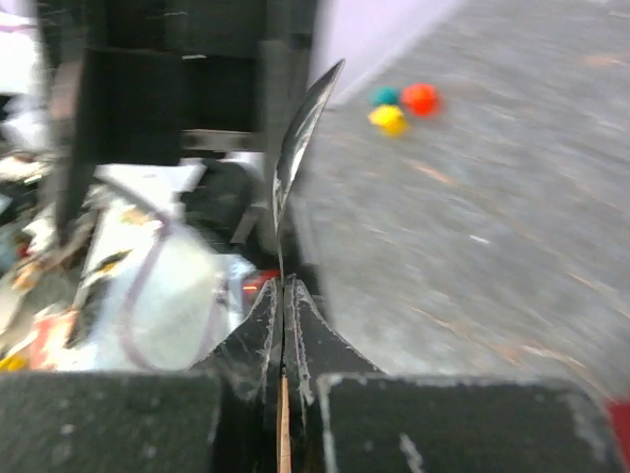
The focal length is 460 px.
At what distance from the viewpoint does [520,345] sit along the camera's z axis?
33.3cm

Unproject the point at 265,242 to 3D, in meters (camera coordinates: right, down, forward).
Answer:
(-0.059, 0.007, 0.537)

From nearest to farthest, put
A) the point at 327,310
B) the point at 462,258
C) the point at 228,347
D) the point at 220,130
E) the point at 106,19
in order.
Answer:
the point at 228,347, the point at 106,19, the point at 220,130, the point at 462,258, the point at 327,310

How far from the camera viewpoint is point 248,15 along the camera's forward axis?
190mm

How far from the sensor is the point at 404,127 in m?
0.565

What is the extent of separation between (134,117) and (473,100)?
1.366 feet

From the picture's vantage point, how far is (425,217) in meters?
0.460

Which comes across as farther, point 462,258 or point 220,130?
point 462,258

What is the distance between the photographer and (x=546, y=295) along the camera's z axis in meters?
0.341

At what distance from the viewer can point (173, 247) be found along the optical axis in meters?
0.793

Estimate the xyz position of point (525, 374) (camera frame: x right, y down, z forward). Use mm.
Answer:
(143, 94, 320)

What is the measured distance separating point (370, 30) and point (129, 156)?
2.012 feet

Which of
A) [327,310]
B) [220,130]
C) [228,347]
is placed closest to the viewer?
[228,347]

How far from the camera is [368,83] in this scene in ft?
2.233

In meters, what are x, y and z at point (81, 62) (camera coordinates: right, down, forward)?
(-0.081, -0.061, 0.155)

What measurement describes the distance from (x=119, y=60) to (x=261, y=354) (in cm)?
15.3

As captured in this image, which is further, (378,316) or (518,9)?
(518,9)

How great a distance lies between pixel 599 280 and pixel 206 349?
0.422 metres

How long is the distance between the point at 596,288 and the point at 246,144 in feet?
0.852

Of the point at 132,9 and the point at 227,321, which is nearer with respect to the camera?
the point at 132,9

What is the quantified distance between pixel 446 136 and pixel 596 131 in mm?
147

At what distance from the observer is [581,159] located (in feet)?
1.268

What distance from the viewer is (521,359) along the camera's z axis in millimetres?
327
